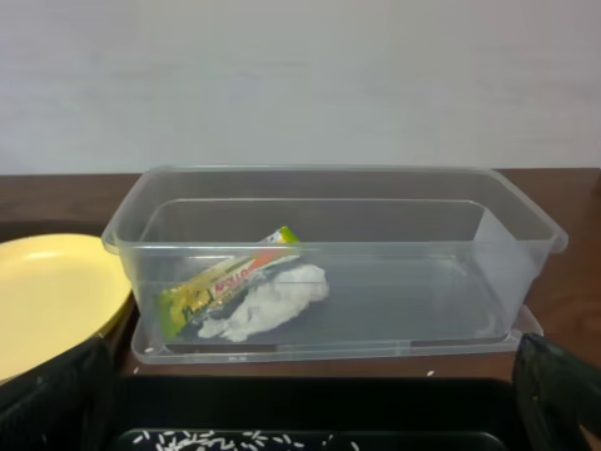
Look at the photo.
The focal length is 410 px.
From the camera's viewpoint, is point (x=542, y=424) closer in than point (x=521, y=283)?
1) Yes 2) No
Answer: 1
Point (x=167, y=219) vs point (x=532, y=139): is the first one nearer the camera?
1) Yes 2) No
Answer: 1
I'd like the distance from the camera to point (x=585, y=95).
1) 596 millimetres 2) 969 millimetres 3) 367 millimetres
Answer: 1
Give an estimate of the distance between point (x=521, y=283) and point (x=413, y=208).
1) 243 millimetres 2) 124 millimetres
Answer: 2
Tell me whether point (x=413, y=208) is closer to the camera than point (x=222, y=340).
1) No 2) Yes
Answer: 1
